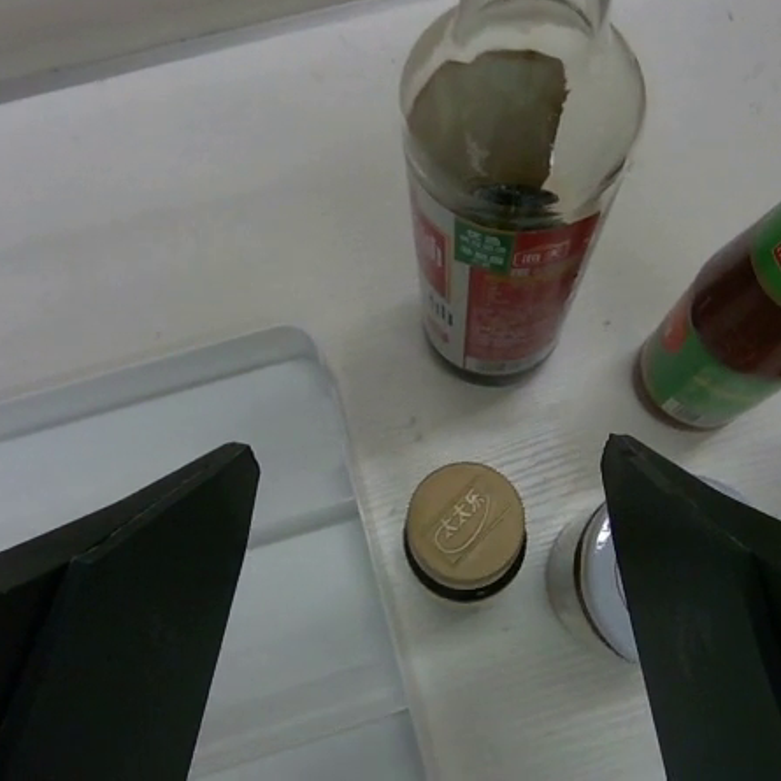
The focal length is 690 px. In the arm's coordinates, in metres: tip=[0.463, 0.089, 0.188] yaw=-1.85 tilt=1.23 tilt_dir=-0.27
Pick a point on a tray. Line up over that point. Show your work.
Tray: pixel (150, 422)
Spot straight below the gripper: (432, 473)
Gap right in the picture ≈ -0.138 m
Gap up in the picture ≈ 0.055 m
Picture right, in the arm's axes = (cos(yaw), sin(yaw)) = (cos(-1.85), sin(-1.85)) = (-0.276, -0.961)
Picture up, in the arm's axes = (-sin(yaw), cos(yaw)) = (0.961, -0.276)
Move = gap right × picture right + gap up × picture up = -0.138 × (-0.276, -0.961) + 0.055 × (0.961, -0.276) = (0.091, 0.117) m
New position = tip + move = (0.463, 0.089) + (0.091, 0.117) = (0.554, 0.206) m
Length of the move = √(0.091² + 0.117²) = 0.148 m
Already lined up (within 0.02 m)? 0.148 ≥ 0.02, so no
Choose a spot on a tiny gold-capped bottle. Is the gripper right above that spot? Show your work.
Tiny gold-capped bottle: pixel (467, 532)
Spot straight below the gripper: (432, 473)
Gap right in the picture ≈ 0.008 m
Gap up in the picture ≈ -0.014 m
Picture right, in the arm's axes = (cos(yaw), sin(yaw)) = (cos(-1.85), sin(-1.85)) = (-0.276, -0.961)
Picture up, in the arm's axes = (-sin(yaw), cos(yaw)) = (0.961, -0.276)
Move = gap right × picture right + gap up × picture up = 0.008 × (-0.276, -0.961) + (-0.014) × (0.961, -0.276) = (-0.016, -0.004) m
New position = tip + move = (0.463, 0.089) + (-0.016, -0.004) = (0.447, 0.085) m
Length of the move = √((-0.016)² + (-0.004)²) = 0.016 m
Lined up (within 0.02 m)? 0.016 < 0.02, so yes
